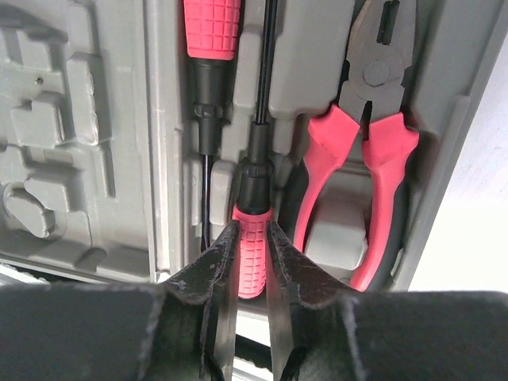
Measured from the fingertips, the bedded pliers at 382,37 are 0.094 metres away.
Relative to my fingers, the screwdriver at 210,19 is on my left.
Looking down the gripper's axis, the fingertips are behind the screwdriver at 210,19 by 0.043 metres.
